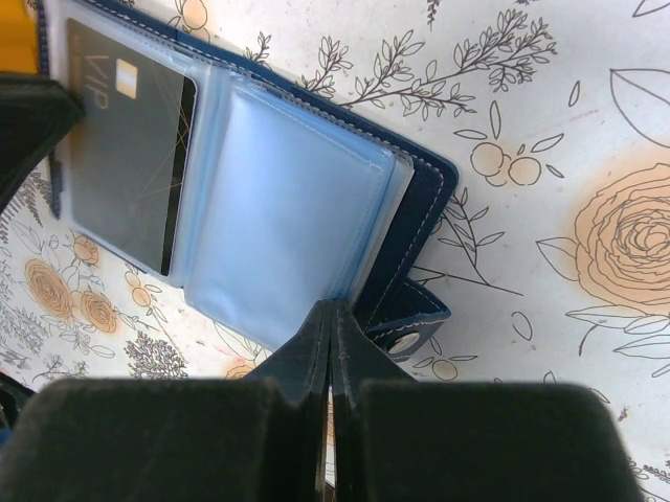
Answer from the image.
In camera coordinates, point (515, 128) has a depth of 4.3 inches.
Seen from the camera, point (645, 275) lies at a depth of 4.3 inches.
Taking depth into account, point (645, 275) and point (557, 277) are 0.8 inches apart.
